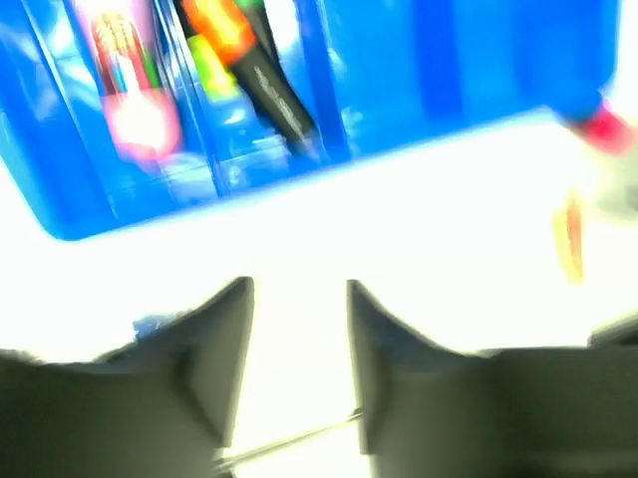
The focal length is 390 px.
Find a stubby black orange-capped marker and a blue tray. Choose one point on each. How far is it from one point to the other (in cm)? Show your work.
Stubby black orange-capped marker: at (217, 20), depth ~ 22.8 cm
Blue tray: at (389, 75), depth ~ 29.0 cm
Gap across the image ~ 11.3 cm
Depth gap = 29.0 - 22.8 = 6.2 cm
Distance = sqrt(gap across the image**2 + depth gap**2) = sqrt(11.3**2 + 6.2**2) = 12.9 cm
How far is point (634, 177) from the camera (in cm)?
37.2
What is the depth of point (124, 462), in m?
0.07
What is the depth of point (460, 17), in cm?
28.8
